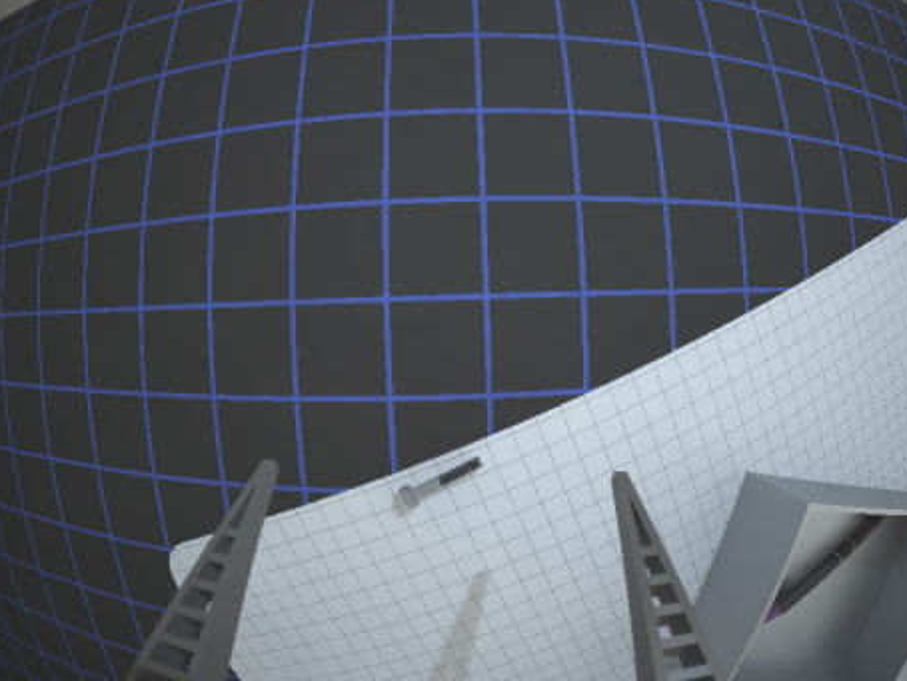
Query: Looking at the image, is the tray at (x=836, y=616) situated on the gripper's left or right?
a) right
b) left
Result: a)
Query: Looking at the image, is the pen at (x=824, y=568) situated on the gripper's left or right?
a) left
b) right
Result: b)
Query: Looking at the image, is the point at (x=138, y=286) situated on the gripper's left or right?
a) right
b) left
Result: b)
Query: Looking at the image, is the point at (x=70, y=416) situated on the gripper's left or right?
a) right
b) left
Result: b)
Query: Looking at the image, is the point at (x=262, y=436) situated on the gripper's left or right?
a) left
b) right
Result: a)
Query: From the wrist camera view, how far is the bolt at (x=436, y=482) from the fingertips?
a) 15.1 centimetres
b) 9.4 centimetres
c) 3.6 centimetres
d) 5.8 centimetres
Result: d)
